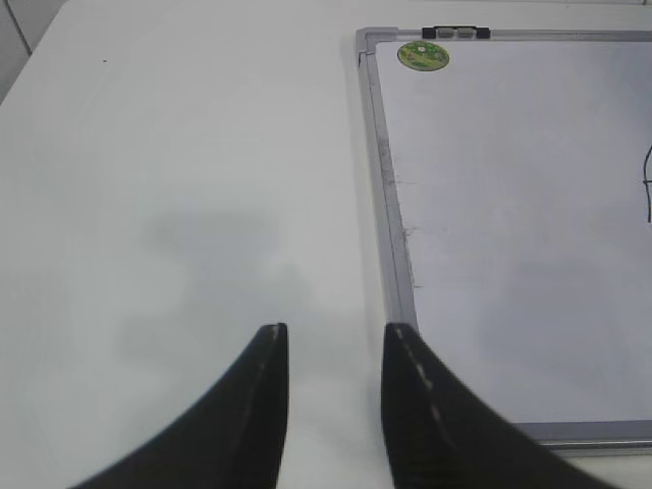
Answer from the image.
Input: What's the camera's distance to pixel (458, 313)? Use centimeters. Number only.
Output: 35.0
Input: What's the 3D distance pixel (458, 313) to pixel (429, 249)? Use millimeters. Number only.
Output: 57
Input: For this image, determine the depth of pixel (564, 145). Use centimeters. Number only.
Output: 46.2
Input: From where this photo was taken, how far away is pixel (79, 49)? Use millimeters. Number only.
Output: 536
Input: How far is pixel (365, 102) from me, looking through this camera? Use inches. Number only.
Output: 19.5
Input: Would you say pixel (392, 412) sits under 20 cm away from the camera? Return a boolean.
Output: True
